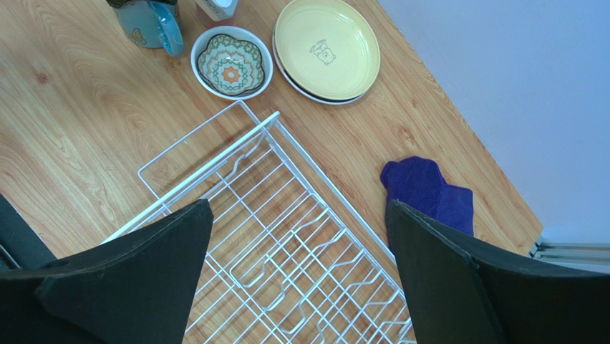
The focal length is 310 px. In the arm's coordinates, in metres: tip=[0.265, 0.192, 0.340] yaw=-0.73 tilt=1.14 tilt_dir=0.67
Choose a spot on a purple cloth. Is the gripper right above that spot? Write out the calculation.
Purple cloth: pixel (414, 182)
Where the gripper would land: (223, 231)
Gap right in the picture ≈ 0.319 m
Gap up in the picture ≈ 0.088 m
Picture right, in the arm's axes = (cos(yaw), sin(yaw)) = (cos(-0.73), sin(-0.73)) = (0.745, -0.667)
Picture up, in the arm's axes = (-sin(yaw), cos(yaw)) = (0.667, 0.745)
Move = gap right × picture right + gap up × picture up = 0.319 × (0.745, -0.667) + 0.088 × (0.667, 0.745) = (0.296, -0.147) m
New position = tip + move = (0.265, 0.192) + (0.296, -0.147) = (0.561, 0.045) m
Length of the move = √(0.296² + (-0.147)²) = 0.330 m
Lined up (within 0.02 m)? 0.330 ≥ 0.02, so no
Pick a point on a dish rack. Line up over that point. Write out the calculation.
Dish rack: pixel (295, 287)
Where the gripper would land: (223, 231)
Gap right in the picture ≈ 0.109 m
Gap up in the picture ≈ -0.081 m
Picture right, in the arm's axes = (cos(yaw), sin(yaw)) = (cos(-0.73), sin(-0.73)) = (0.745, -0.667)
Picture up, in the arm's axes = (-sin(yaw), cos(yaw)) = (0.667, 0.745)
Move = gap right × picture right + gap up × picture up = 0.109 × (0.745, -0.667) + (-0.081) × (0.667, 0.745) = (0.027, -0.133) m
New position = tip + move = (0.265, 0.192) + (0.027, -0.133) = (0.292, 0.059) m
Length of the move = √(0.027² + (-0.133)²) = 0.136 m
Lined up before moving (within 0.02 m)? 0.136 ≥ 0.02, so no
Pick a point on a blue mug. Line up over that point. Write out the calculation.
Blue mug: pixel (149, 18)
Where the gripper would land: (223, 231)
Gap right in the picture ≈ -0.120 m
Gap up in the picture ≈ 0.263 m
Picture right, in the arm's axes = (cos(yaw), sin(yaw)) = (cos(-0.73), sin(-0.73)) = (0.745, -0.667)
Picture up, in the arm's axes = (-sin(yaw), cos(yaw)) = (0.667, 0.745)
Move = gap right × picture right + gap up × picture up = -0.120 × (0.745, -0.667) + 0.263 × (0.667, 0.745) = (0.086, 0.276) m
New position = tip + move = (0.265, 0.192) + (0.086, 0.276) = (0.351, 0.468) m
Length of the move = √(0.086² + 0.276²) = 0.289 m
Lined up before moving (within 0.02 m)? 0.289 ≥ 0.02, so no
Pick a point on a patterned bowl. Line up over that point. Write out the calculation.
Patterned bowl: pixel (229, 61)
Where the gripper would land: (223, 231)
Gap right in the picture ≈ -0.010 m
Gap up in the picture ≈ 0.263 m
Picture right, in the arm's axes = (cos(yaw), sin(yaw)) = (cos(-0.73), sin(-0.73)) = (0.745, -0.667)
Picture up, in the arm's axes = (-sin(yaw), cos(yaw)) = (0.667, 0.745)
Move = gap right × picture right + gap up × picture up = -0.010 × (0.745, -0.667) + 0.263 × (0.667, 0.745) = (0.168, 0.203) m
New position = tip + move = (0.265, 0.192) + (0.168, 0.203) = (0.433, 0.395) m
Length of the move = √(0.168² + 0.203²) = 0.264 m
Lined up before moving (within 0.02 m)? 0.264 ≥ 0.02, so no
